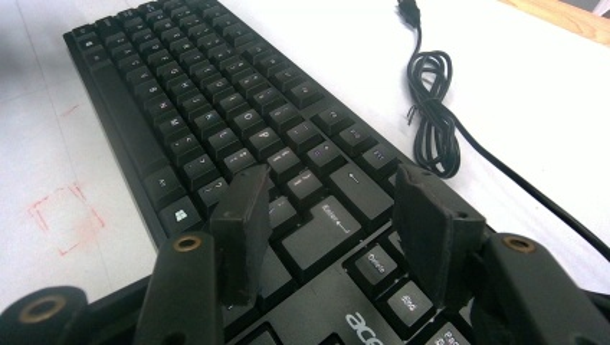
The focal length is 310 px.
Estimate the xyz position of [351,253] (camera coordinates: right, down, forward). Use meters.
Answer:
(0.021, 0.036, 0.137)

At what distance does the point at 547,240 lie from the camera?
157 mm

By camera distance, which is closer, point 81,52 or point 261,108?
point 261,108

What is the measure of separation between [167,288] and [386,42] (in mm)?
265

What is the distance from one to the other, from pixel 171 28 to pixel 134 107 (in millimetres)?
90

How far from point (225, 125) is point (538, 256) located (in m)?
0.158

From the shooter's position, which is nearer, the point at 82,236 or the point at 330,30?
the point at 82,236

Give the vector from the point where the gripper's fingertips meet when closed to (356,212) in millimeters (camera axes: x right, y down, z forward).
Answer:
(15, 12, 34)

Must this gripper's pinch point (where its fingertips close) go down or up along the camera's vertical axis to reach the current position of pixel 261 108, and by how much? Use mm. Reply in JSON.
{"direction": "up", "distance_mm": 45}

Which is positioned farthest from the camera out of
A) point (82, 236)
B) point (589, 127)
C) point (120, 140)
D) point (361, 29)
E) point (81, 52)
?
point (361, 29)

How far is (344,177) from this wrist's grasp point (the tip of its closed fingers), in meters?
0.045

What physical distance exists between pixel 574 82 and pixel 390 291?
23.4 cm

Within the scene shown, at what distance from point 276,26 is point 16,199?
23.0 centimetres

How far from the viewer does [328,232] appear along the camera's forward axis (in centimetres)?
13.9

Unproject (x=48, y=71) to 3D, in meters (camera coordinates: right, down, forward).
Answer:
(-0.208, -0.082, 0.251)

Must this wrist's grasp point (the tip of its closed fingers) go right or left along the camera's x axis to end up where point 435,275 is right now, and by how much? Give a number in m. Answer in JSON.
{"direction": "right", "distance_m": 0.023}

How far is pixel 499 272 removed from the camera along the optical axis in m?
0.060

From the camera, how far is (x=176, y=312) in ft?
0.171

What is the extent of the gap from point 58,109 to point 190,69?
103mm

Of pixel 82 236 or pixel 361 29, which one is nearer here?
pixel 82 236

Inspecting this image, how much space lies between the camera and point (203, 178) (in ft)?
0.526

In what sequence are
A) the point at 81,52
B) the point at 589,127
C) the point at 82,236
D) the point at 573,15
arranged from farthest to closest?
the point at 573,15, the point at 81,52, the point at 589,127, the point at 82,236

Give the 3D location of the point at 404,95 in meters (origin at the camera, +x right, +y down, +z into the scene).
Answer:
(0.073, -0.055, 0.226)

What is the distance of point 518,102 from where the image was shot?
8.74 inches

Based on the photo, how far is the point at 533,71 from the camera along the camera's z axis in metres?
0.244

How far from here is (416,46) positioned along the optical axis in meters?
0.260

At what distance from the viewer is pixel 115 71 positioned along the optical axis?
8.69 inches
